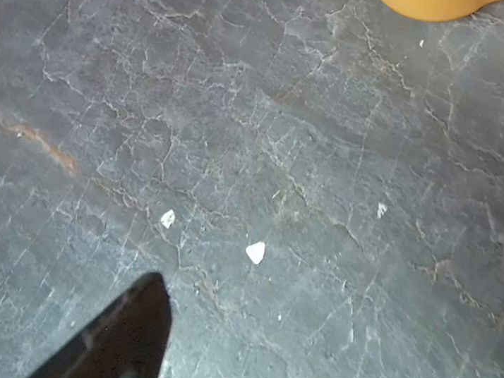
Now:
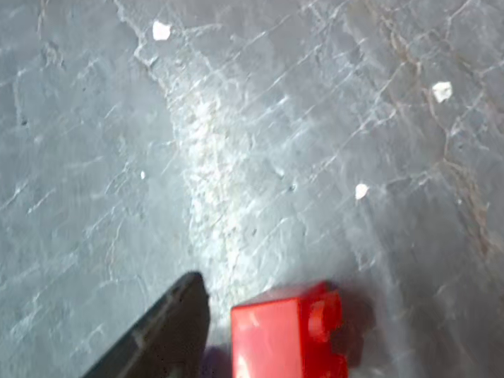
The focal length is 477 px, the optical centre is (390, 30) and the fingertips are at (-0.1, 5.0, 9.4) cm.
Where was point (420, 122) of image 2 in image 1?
[157, 250]
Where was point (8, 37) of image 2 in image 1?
out of view
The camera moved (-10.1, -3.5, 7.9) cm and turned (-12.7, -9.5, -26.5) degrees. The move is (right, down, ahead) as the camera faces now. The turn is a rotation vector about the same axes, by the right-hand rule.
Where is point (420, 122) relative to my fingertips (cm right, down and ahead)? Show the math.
Match in image 1: (157, 250)
Lens distortion: small
Corrected for the turn = (157, 250) rotated by (12.7, 9.5, 26.5) degrees = (214, 32)
Parallax in x = 214 − 420 = -206 px
Pixels from centre = 214 − 390 = -176 px
Depth = (focal length × move right − pixels from centre × move ahead) ÷ parallax = (477 × (-10.1) − (-176) × 7.9) ÷ (-206) = (-4817.7 − (-1390.4)) ÷ (-206) = -3427.3 ÷ (-206) = 16.6 cm
Right of the camera ≈ 1.1 cm
Down from the camera ≈ 3.0 cm
From the fingertips = (right, down, depth) − fingertips = (1.1, 3.0, 16.6) − (-0.1, 5.0, 9.4) = (1.2, -2.0, 7.2) cm
If I closed now, would that point be between the fingertips? no
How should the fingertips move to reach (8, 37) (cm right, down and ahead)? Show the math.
Match in image 1: out of view, so can't triangulate
Depth by eye ≈ 20.1 cm
Right of the camera = (x − centre x) × depth ÷ focal length = (8 − 390) × 20.1 ÷ 477 = -16.1 cm
Down from the camera = (y − centre y) × depth ÷ focal length = (37 − 30) × 20.1 ÷ 477 = 0.3 cm
From the fingertips = (right, down, depth) − fingertips = (-16.1, 0.3, 20.1) − (-0.1, 5.0, 9.4) = (-16.0, -4.7, 10.7) cm
If I closed now, would that point be between the fingertips? no
